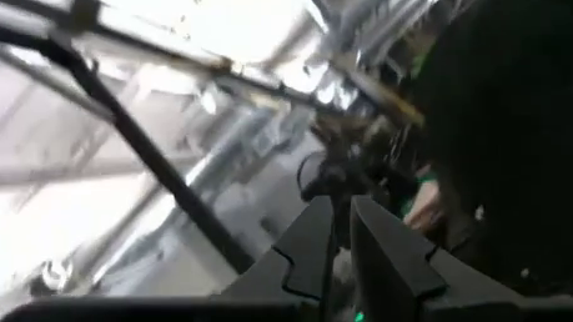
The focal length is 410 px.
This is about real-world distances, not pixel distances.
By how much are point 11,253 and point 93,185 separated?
83.4cm

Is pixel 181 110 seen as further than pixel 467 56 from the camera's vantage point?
Yes

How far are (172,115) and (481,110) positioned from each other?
340.2 cm

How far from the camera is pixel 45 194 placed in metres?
3.307

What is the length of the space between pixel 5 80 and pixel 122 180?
1.838 m

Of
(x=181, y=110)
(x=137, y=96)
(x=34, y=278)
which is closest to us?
(x=137, y=96)

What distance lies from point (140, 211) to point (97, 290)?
100.4cm

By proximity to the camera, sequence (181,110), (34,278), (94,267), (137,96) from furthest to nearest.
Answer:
(94,267)
(34,278)
(181,110)
(137,96)

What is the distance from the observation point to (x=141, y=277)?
4.841m

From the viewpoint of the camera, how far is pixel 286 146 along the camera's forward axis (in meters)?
5.056

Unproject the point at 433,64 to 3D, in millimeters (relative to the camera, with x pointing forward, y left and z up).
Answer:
(429, -161, 106)

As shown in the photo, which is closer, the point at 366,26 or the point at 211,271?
the point at 366,26

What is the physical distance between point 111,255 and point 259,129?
86.47 inches

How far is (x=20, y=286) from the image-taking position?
13.150 ft

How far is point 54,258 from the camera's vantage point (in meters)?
4.128

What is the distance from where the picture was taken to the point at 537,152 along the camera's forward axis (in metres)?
0.337

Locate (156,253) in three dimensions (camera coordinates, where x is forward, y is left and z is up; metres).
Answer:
(4.813, 1.490, -1.068)

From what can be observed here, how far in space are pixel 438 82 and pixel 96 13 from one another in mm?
1384

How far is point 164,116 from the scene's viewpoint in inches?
136.47

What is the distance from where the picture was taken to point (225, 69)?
2.414m

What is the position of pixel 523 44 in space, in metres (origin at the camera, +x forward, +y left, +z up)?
(0.333, -0.205, 0.101)

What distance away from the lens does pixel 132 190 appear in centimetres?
429.4

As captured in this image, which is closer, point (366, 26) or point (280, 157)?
point (366, 26)
